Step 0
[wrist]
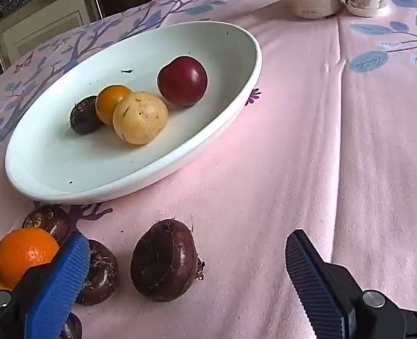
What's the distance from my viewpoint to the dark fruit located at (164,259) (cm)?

15.1

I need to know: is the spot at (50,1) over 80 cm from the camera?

yes

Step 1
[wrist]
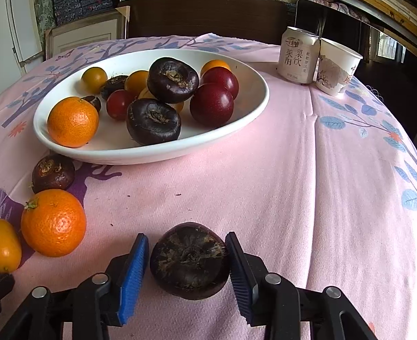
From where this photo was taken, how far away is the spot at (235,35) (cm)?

91.6

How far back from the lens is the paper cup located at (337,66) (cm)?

24.9

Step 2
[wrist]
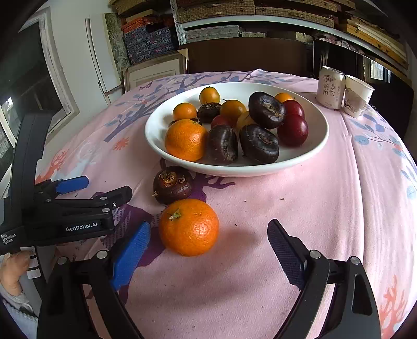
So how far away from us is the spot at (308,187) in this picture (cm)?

14.3

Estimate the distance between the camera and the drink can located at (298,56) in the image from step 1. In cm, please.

27.5

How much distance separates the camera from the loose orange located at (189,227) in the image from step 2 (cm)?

10.0

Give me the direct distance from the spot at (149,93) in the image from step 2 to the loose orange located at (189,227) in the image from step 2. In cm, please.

47.4

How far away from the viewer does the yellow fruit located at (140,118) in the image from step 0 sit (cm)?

23.3

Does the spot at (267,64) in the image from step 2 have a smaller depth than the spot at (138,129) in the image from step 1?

no

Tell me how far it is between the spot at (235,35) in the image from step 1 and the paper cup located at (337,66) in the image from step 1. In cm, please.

84.8

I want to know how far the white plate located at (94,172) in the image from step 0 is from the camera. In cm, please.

24.5

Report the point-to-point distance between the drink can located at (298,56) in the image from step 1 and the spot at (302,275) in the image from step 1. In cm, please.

30.3

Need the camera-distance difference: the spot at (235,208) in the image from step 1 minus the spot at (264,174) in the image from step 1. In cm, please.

-2.3

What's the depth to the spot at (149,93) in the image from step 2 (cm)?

42.9

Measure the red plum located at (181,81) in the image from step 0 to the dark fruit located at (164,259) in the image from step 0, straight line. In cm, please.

14.8

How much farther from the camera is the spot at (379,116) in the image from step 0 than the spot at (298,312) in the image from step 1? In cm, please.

14.2

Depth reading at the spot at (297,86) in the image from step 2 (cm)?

33.4

